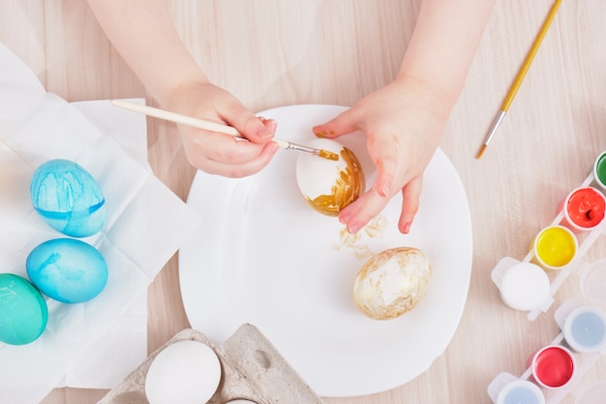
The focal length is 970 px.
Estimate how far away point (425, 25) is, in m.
0.70
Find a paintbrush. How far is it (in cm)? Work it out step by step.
Position in the image: (214, 127)
Edge pixels: (111, 102), (338, 158)
Span in pixels = √((338 - 111)² + (158 - 102)²) = 234 px
True span ≈ 14.0 cm
Distance = focal length × true span / span in pixels = 970 × 14.0 / 234 = 58.0 cm
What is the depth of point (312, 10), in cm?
74.3
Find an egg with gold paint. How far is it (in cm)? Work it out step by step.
Position in the image: (392, 282)
Edge pixels: (358, 308), (427, 257)
Span in pixels = √((427 - 358)² + (308 - 257)²) = 86 px
True span ≈ 5.9 cm
Distance = focal length × true span / span in pixels = 970 × 5.9 / 86 = 66.5 cm
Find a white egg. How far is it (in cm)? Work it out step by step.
Position in the image: (329, 177)
Edge pixels: (315, 139), (341, 209)
Span in pixels = √((341 - 315)² + (209 - 139)²) = 75 px
True span ≈ 5.3 cm
Distance = focal length × true span / span in pixels = 970 × 5.3 / 75 = 68.5 cm
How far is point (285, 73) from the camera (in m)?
0.74
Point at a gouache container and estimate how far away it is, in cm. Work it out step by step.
Position in the image: (524, 286)
Edge pixels: (499, 288), (549, 284)
Span in pixels = √((549 - 499)² + (288 - 284)²) = 50 px
True span ≈ 3.6 cm
Distance = focal length × true span / span in pixels = 970 × 3.6 / 50 = 69.8 cm
